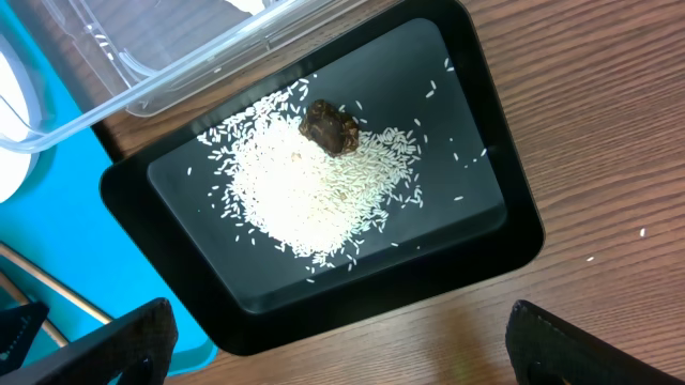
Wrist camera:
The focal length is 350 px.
[request] Along the viewing direction, how far away is point (277, 257)?
[reply] about 11.8 in
[request] What's the camera depth reading for point (247, 66)?
[reply] about 9.5 in
[request] depth of point (131, 362)
[reply] about 3.0 in
[request] Which of the two, point (208, 52) or point (672, 224), is further from the camera?
[reply] point (672, 224)
[request] Camera distance of point (227, 141)?
[reply] about 10.4 in
[request] Find the depth of point (174, 239).
[reply] about 11.5 in
